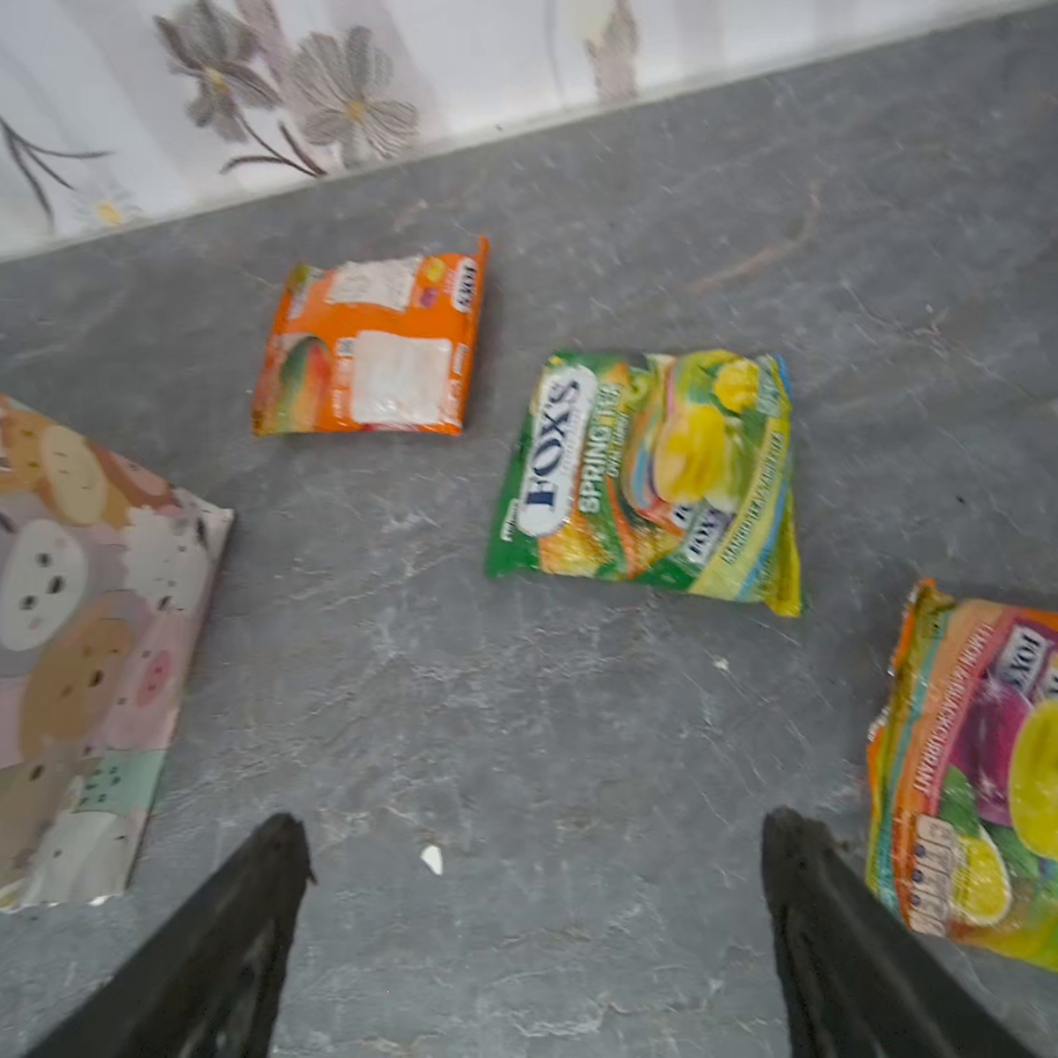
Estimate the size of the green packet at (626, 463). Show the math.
True span ~ 14.3 cm
Opposite edges: (515, 449), (790, 485)
Span in the image = sqrt((790 - 515)**2 + (485 - 449)**2) = 277 px
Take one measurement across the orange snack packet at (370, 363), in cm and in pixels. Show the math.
True span ~ 11.6 cm
Opposite edges: (369, 262), (371, 429)
Span in the image = sqrt((371 - 369)**2 + (429 - 262)**2) = 167 px
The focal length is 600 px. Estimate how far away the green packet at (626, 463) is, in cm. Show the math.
Distance = focal length * true span / span in the image = 600 * 14.3 / 277 = 31.0 cm
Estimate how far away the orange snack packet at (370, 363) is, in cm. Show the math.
Distance = focal length * true span / span in the image = 600 * 11.6 / 167 = 41.7 cm
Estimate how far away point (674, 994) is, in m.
0.24
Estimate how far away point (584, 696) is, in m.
0.30
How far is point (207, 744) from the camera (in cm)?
33.9
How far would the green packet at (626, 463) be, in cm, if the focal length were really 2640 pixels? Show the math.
Distance = focal length * true span / span in the image = 2640 * 14.3 / 277 = 136.3 cm
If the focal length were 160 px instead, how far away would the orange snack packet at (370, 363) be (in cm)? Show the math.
Distance = focal length * true span / span in the image = 160 * 11.6 / 167 = 11.1 cm
